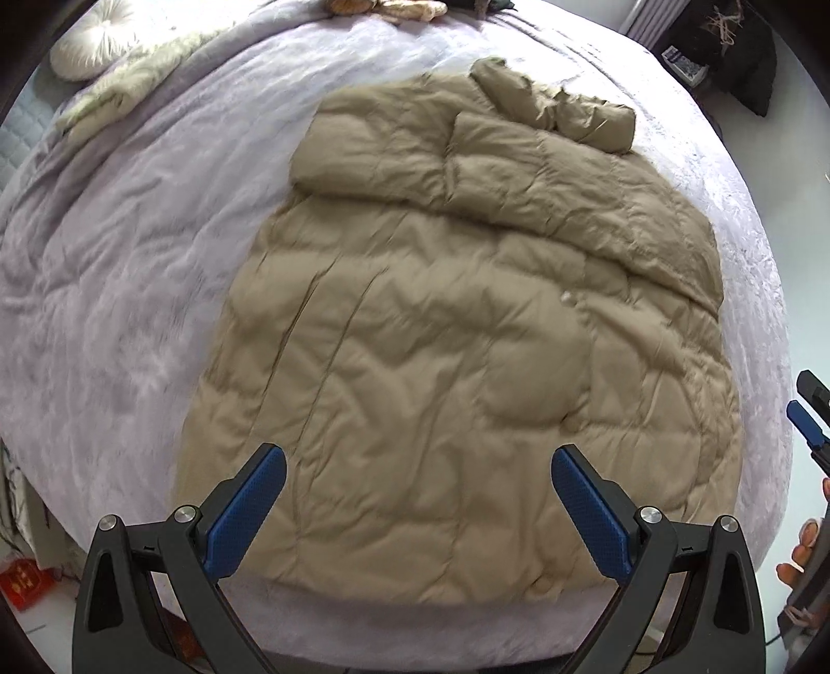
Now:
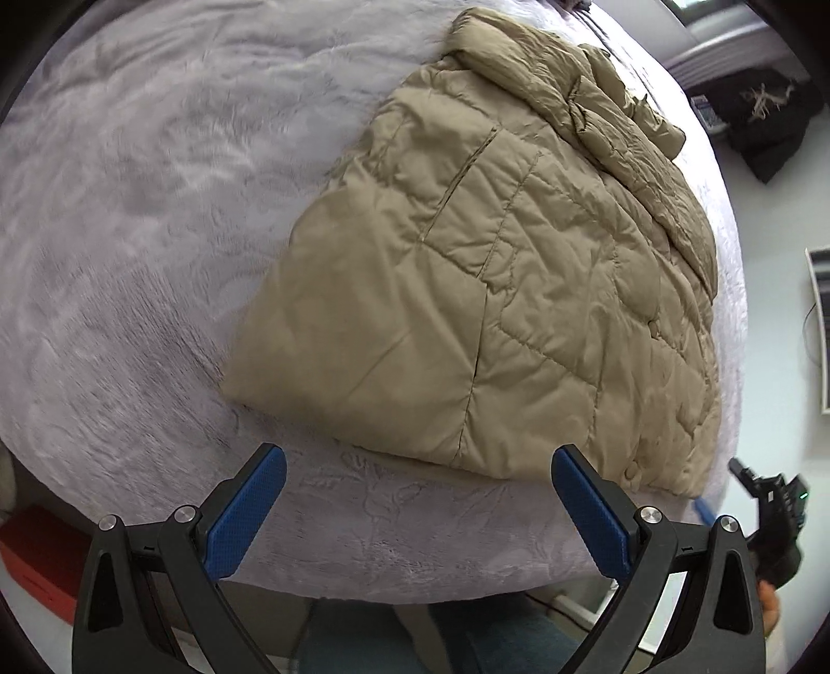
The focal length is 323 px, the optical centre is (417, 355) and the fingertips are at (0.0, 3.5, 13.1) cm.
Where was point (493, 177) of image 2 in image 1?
[309, 342]
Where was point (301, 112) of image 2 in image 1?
[187, 315]
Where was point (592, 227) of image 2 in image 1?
[447, 340]
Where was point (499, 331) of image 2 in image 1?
[309, 499]
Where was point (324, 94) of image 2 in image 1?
[199, 290]
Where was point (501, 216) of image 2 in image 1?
[318, 384]
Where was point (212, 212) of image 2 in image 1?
[154, 415]
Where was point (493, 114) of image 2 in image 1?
[334, 241]
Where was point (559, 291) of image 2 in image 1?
[380, 445]
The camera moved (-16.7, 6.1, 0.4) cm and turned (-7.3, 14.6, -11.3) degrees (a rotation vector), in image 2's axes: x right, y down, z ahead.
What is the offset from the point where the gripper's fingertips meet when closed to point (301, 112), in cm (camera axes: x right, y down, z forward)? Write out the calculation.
In image 1: (187, 315)
Lens distortion: too large to triangulate
Depth by eye ≈ 16.4 cm
Right of the camera ≈ -7.9 cm
Down from the camera ≈ -16.7 cm
Offset = (right, down, depth) - fingertips = (-7.9, -16.7, 16.4) - (0.0, 3.5, 13.1) = (-7.9, -20.2, 3.3) cm
Is that point where the fingertips would close? no
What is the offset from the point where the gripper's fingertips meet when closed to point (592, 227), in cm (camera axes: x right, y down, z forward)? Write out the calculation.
In image 1: (447, 340)
Lens distortion: too large to triangulate
Depth by eye ≈ 20.7 cm
Right of the camera ≈ 13.4 cm
Down from the camera ≈ -9.8 cm
Offset = (right, down, depth) - fingertips = (13.4, -9.8, 20.7) - (0.0, 3.5, 13.1) = (13.4, -13.3, 7.6) cm
Is that point where the fingertips would close? no
